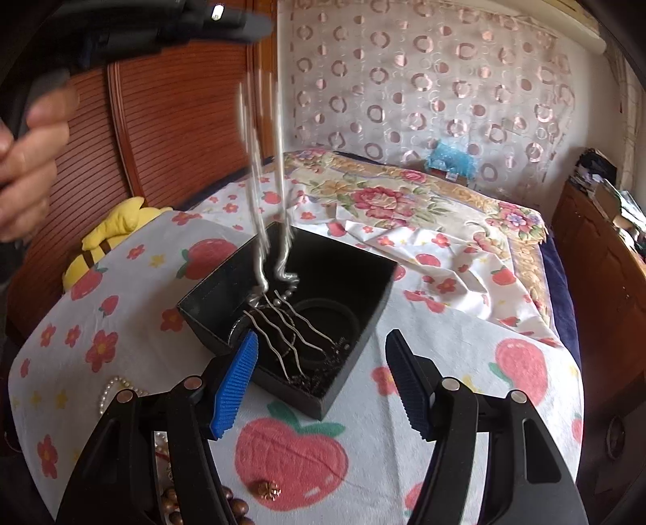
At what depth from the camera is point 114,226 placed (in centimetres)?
45.9

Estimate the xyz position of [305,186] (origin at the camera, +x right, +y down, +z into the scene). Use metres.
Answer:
(-0.068, -0.368, 1.029)

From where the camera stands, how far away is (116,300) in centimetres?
23.5

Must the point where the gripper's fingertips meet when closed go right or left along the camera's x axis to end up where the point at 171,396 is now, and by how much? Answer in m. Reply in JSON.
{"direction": "left", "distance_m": 0.049}

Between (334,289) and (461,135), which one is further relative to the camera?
(461,135)

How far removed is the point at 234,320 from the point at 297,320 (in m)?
0.059

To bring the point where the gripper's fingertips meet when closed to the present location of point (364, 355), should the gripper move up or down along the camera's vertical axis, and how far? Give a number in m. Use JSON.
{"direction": "down", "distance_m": 0.032}

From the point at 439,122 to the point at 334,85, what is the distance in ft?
2.858

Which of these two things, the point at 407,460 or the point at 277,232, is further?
the point at 277,232

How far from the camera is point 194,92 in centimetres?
71.2

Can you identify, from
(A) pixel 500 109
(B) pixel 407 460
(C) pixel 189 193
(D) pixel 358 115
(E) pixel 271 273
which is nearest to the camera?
(B) pixel 407 460

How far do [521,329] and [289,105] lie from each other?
88.96 inches

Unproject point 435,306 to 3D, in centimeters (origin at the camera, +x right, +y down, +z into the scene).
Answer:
(11.5, 3.4, 23.2)

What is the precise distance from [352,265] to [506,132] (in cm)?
189.1

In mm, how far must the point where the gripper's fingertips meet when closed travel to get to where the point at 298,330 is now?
86

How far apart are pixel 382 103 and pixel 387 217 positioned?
1.265 m

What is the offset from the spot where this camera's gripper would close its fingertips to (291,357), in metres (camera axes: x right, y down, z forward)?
(-0.025, 0.032, 0.062)

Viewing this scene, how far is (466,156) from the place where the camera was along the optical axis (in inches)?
57.41

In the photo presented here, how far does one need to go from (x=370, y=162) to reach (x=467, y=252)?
83.3 cm

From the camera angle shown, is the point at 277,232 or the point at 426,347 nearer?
the point at 426,347

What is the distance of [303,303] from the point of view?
0.231 m

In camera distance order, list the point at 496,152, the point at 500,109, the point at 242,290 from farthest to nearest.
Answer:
the point at 496,152 → the point at 500,109 → the point at 242,290

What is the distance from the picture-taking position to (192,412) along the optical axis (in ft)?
0.184

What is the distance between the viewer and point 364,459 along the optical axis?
0.443ft

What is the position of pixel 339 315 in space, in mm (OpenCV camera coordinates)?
(16, 39, 225)

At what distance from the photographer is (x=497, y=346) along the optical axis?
0.192m

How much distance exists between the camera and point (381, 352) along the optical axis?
0.198 m
